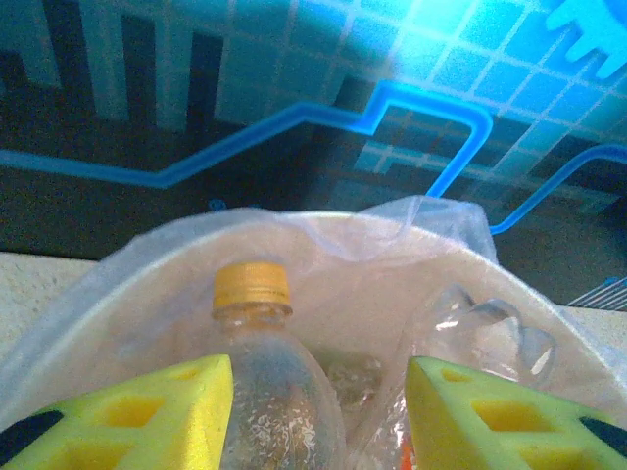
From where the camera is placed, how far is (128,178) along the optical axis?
0.343m

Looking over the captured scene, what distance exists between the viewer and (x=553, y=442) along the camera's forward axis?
0.185 feet

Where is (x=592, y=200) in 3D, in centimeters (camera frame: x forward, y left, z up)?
(41.8, -30.9, 3.8)

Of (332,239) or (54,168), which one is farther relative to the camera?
(54,168)

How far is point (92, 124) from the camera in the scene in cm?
29.5

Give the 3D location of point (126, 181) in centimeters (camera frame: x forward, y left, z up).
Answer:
(34.5, 17.0, 4.8)

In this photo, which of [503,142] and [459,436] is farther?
[503,142]

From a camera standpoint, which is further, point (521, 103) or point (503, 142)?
point (503, 142)

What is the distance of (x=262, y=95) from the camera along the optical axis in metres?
0.286

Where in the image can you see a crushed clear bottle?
(482, 338)

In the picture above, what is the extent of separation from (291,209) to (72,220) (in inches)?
8.75

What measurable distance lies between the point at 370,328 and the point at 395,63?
0.189 meters

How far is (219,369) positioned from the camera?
83mm

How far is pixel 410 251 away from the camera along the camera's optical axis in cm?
19.1

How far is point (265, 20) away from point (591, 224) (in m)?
0.442

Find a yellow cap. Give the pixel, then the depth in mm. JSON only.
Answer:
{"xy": [252, 286], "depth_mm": 150}

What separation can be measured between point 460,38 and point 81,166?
0.320 meters

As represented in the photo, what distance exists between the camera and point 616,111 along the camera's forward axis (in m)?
0.322

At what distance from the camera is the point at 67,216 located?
37.8 centimetres
